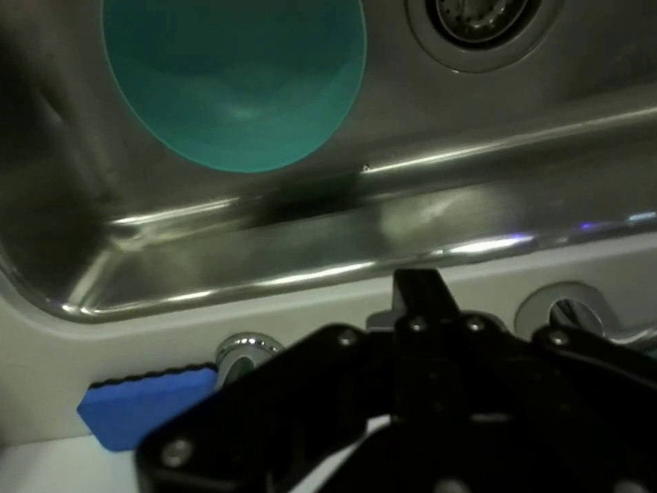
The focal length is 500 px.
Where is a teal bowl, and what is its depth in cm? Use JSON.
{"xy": [239, 70], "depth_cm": 39.5}
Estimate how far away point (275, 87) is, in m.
0.399
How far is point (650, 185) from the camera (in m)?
0.342
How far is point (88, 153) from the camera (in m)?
0.422
